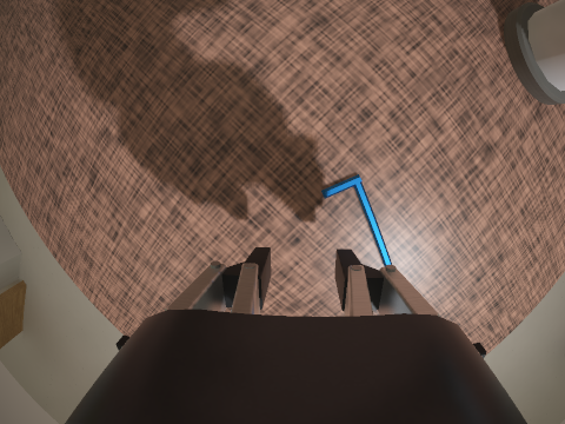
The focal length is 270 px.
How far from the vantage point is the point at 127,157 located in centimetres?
17.5

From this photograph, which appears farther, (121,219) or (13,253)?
(13,253)

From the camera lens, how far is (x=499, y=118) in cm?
14.0

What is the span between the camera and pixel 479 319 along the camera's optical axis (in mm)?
180

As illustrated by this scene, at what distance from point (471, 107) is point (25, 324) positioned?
2630 millimetres

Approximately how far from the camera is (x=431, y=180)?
0.158 meters

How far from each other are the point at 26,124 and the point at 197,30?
0.712ft

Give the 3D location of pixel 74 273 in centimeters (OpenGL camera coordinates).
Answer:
(-21.4, -6.2, -20.9)

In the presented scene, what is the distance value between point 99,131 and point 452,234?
283 millimetres

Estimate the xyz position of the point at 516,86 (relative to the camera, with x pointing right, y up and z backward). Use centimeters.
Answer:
(17.8, 9.8, -13.2)

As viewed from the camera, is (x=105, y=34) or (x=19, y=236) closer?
(x=105, y=34)

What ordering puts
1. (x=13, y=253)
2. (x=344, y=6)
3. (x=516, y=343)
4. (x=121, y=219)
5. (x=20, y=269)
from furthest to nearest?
(x=20, y=269)
(x=13, y=253)
(x=516, y=343)
(x=121, y=219)
(x=344, y=6)

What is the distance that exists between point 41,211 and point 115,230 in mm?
115

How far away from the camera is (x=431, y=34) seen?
13.3cm

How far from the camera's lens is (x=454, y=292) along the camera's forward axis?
17.6cm

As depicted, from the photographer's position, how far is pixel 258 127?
16.2 cm

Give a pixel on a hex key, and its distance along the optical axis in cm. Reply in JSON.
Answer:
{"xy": [366, 210], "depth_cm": 16.2}

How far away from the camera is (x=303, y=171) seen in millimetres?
166
